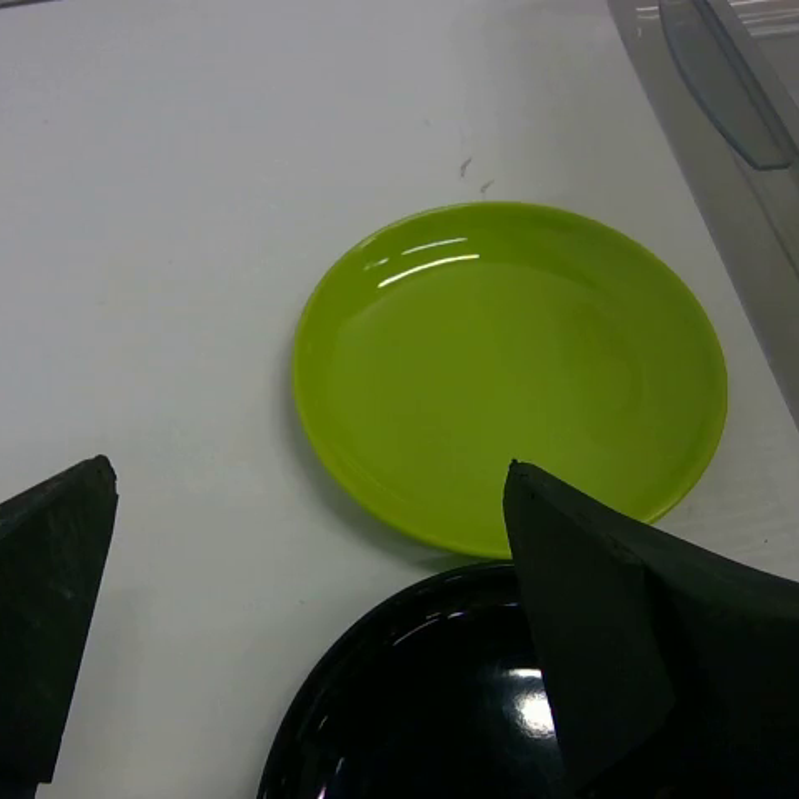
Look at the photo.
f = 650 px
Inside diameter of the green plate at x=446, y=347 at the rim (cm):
14
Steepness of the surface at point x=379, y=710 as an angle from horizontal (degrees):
20
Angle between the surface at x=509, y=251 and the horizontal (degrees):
27
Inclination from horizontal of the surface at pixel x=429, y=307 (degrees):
1
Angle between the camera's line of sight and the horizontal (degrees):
59
